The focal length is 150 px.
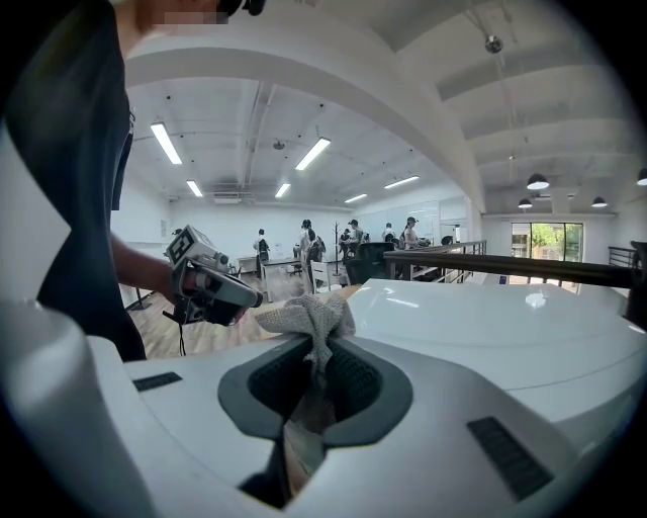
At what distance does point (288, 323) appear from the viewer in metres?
0.100

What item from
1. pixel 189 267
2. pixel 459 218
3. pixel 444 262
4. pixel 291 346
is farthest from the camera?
pixel 459 218

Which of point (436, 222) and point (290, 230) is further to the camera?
point (290, 230)

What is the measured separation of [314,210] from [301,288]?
371.8cm

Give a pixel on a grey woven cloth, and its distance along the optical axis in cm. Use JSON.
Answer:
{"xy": [308, 316], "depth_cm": 10.3}

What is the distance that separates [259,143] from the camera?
2.909m

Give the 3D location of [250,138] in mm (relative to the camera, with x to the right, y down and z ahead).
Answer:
(-1511, -2498, 2537)

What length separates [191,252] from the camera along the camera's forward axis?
200 mm

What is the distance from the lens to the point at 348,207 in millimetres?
6508

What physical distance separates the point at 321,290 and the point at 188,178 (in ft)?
16.597

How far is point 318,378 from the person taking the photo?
0.313ft

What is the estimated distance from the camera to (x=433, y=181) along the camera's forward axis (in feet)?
13.347

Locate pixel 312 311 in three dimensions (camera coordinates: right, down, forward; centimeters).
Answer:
(-0.7, 3.8, 10.5)

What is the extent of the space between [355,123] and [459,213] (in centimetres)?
398.1

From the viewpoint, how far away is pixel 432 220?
14.325ft

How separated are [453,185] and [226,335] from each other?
6.490 m

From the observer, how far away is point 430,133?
1.222 m

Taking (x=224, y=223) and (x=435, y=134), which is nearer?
(x=435, y=134)
